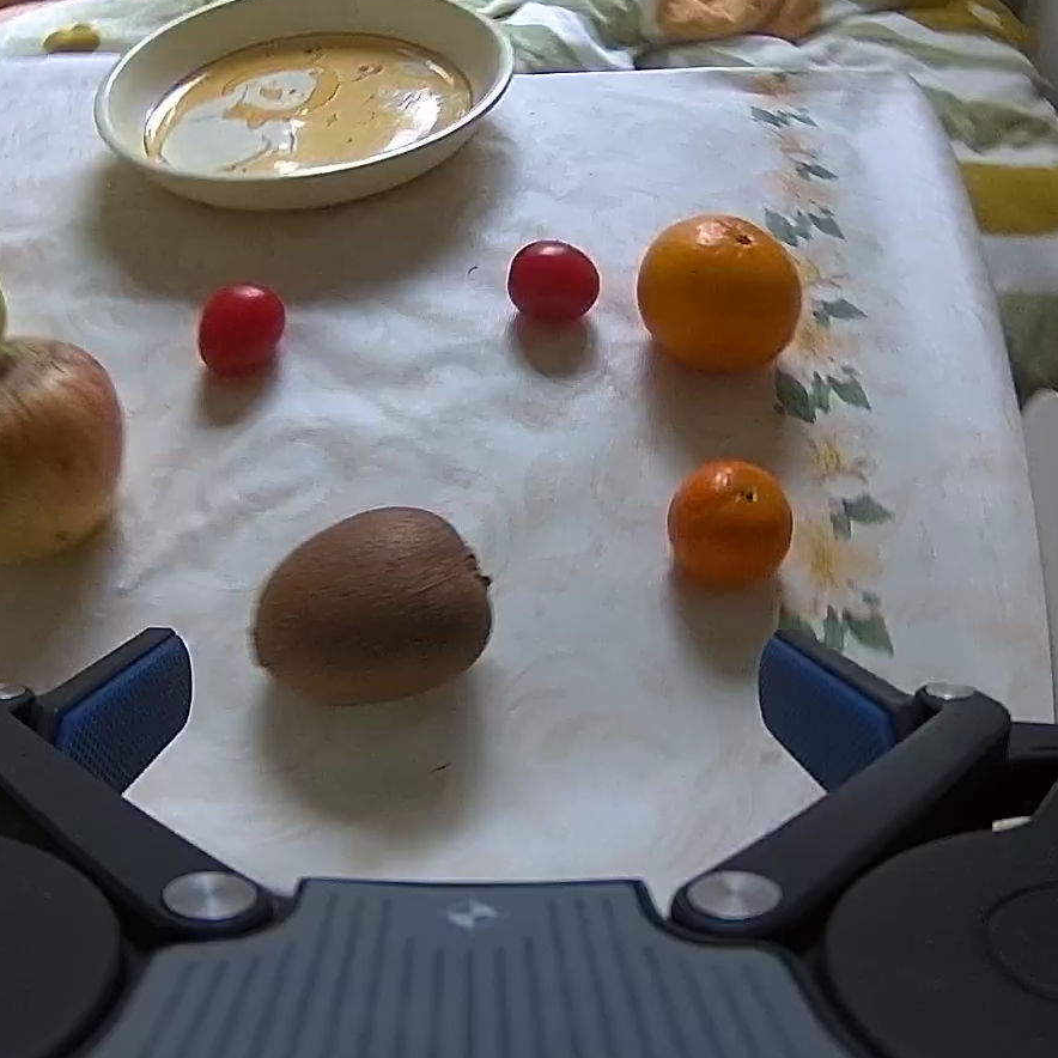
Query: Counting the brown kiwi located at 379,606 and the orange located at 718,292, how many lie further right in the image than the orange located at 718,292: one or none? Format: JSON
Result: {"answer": "none"}
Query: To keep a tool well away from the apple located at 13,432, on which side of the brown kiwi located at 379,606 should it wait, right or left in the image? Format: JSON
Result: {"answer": "right"}
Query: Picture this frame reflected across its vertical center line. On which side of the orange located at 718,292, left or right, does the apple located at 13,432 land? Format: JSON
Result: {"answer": "right"}
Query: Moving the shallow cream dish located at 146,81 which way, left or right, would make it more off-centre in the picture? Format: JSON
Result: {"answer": "left"}
